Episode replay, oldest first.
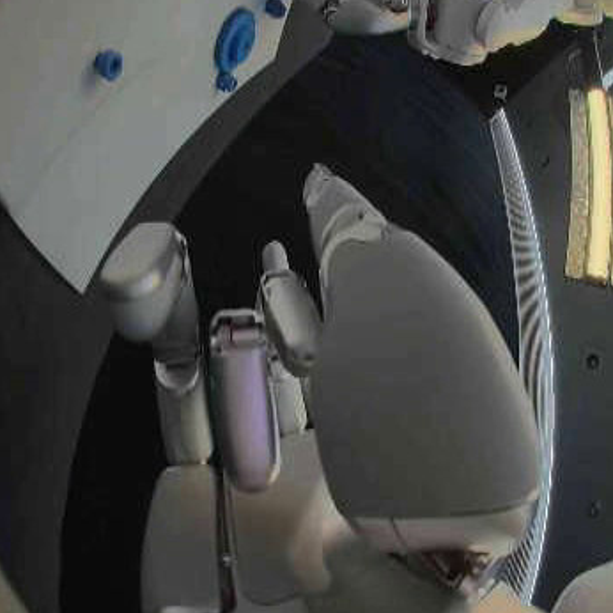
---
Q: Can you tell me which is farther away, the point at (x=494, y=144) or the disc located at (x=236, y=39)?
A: point at (x=494, y=144)
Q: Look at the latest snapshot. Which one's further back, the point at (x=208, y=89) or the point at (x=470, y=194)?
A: point at (x=470, y=194)
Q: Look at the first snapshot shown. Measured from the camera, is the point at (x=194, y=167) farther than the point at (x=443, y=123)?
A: No.
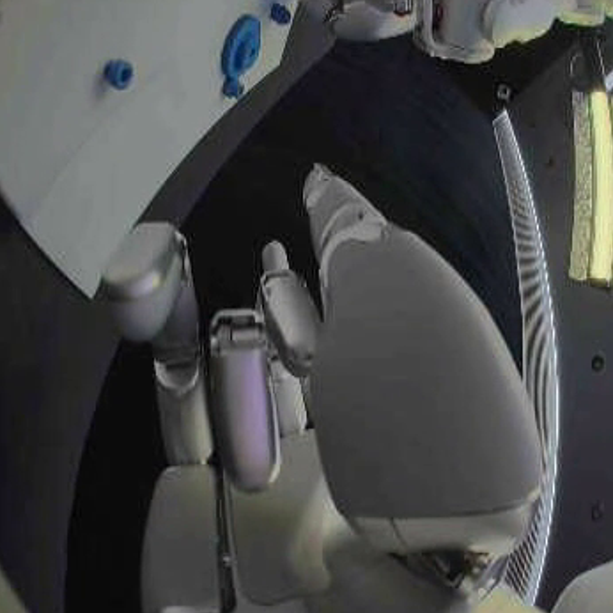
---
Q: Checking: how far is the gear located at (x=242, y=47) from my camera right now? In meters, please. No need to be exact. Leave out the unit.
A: 0.2
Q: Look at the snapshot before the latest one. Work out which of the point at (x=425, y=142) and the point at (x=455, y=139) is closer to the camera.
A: point at (x=425, y=142)
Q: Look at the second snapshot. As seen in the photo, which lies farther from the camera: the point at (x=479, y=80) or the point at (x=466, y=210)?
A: point at (x=479, y=80)
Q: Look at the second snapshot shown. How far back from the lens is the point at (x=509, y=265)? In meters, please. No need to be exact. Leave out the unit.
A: 1.3
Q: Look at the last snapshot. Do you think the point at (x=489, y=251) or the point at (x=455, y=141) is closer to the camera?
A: point at (x=489, y=251)
